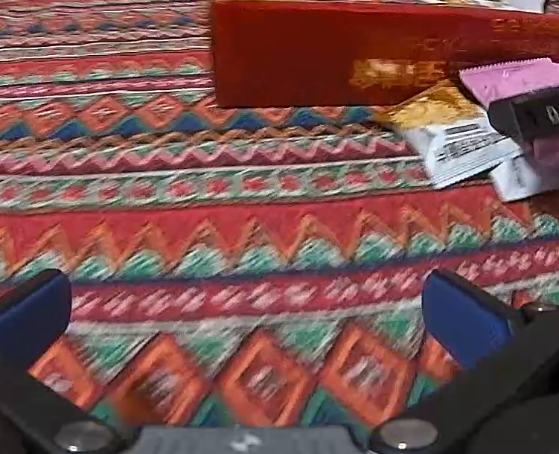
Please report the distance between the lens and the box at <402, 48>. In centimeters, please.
31.8

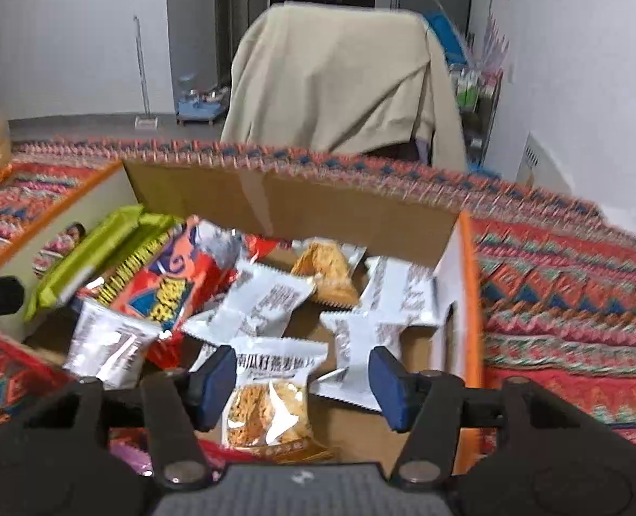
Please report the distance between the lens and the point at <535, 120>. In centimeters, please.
116.0

